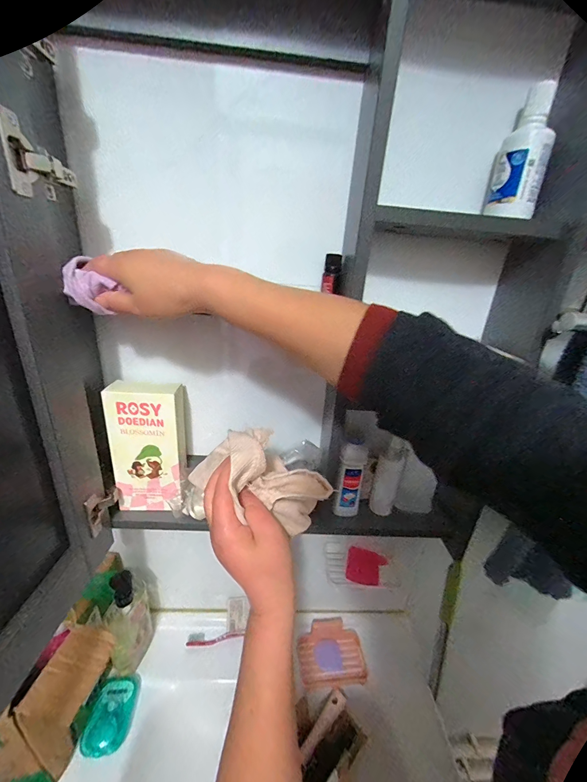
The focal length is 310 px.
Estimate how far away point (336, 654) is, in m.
0.603
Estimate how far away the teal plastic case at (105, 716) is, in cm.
51.4
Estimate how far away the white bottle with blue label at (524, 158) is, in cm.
34.6
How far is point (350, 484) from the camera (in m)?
0.466
